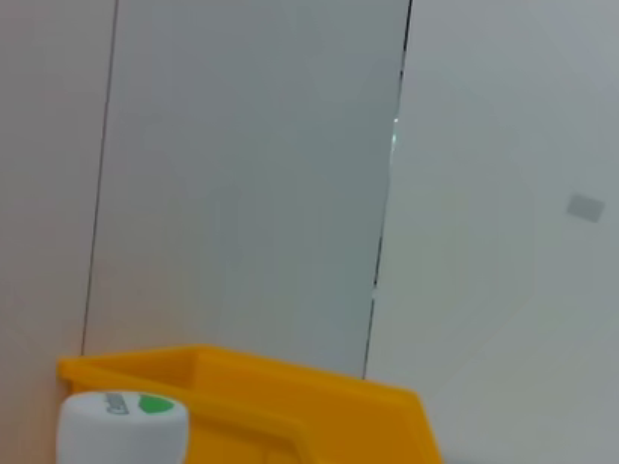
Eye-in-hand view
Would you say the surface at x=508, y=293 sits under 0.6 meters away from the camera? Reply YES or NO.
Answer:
NO
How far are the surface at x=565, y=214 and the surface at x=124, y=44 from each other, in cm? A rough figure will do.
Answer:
45 centimeters
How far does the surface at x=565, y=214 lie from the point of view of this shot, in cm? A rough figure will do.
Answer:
85 centimeters
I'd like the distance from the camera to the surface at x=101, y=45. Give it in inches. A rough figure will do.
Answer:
23 inches
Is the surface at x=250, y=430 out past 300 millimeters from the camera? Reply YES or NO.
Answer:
YES
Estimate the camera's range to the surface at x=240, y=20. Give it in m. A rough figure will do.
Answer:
0.69 meters
